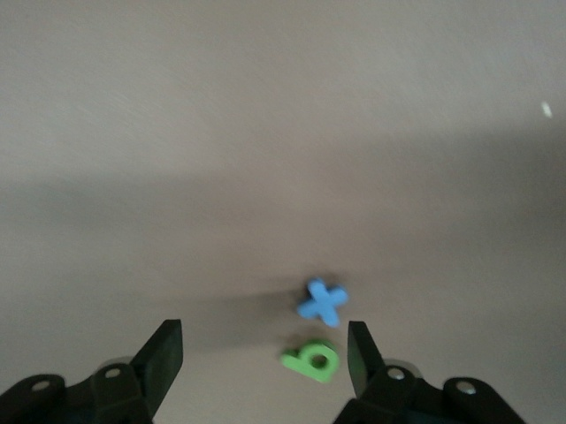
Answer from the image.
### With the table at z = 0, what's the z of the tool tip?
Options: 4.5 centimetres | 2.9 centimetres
4.5 centimetres

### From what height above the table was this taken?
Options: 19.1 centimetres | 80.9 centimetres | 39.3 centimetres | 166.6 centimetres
19.1 centimetres

